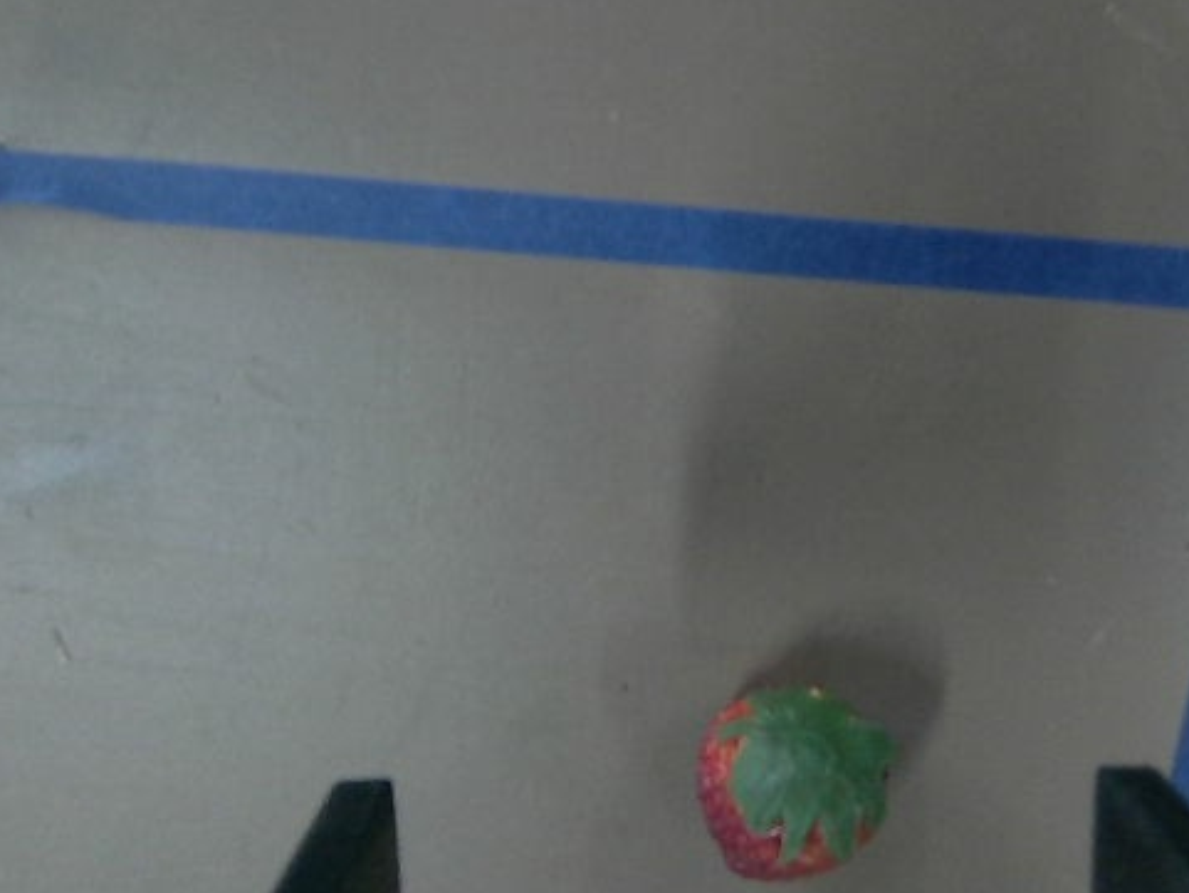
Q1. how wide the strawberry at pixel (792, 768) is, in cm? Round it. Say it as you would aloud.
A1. three centimetres

